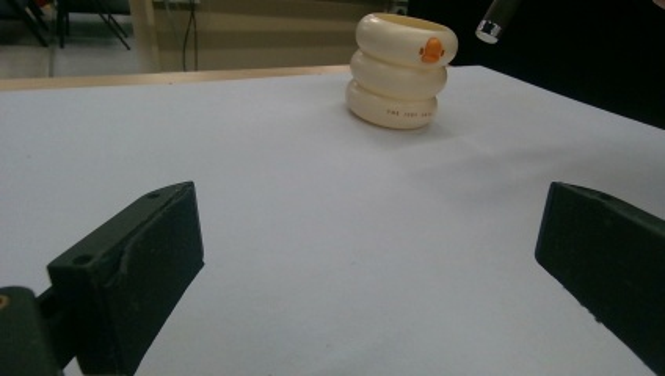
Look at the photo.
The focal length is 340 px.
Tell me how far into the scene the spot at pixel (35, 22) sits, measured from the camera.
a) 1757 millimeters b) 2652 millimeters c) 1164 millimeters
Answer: b
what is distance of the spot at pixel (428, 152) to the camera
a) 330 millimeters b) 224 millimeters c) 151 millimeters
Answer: a
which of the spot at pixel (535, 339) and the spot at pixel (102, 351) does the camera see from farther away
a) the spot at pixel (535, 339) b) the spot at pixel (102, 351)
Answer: a
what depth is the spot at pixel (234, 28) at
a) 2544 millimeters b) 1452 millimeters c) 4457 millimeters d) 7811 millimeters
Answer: b
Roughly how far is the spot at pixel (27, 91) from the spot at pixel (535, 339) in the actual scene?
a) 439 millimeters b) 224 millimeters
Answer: a
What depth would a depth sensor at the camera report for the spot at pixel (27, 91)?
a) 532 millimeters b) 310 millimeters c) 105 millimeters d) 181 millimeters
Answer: b
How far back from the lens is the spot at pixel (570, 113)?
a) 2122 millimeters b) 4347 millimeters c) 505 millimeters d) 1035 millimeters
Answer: c
